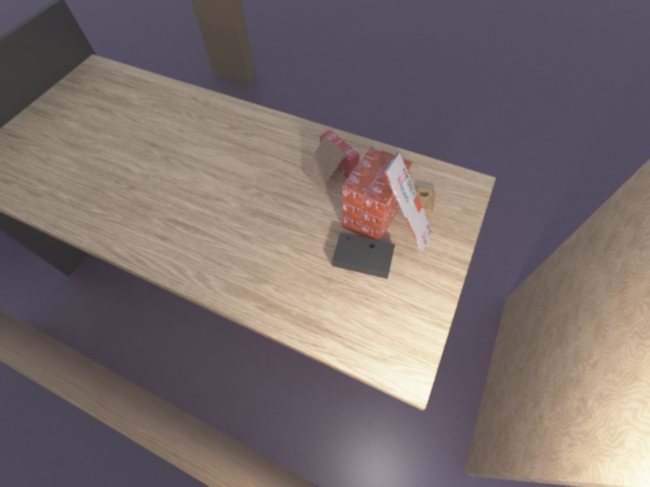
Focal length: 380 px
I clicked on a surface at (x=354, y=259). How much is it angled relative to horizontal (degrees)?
0 deg
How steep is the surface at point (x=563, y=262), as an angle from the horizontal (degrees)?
90 deg
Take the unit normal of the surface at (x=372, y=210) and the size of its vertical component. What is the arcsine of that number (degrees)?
0 deg
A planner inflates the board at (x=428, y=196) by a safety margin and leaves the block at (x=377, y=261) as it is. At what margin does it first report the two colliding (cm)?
13.1 cm
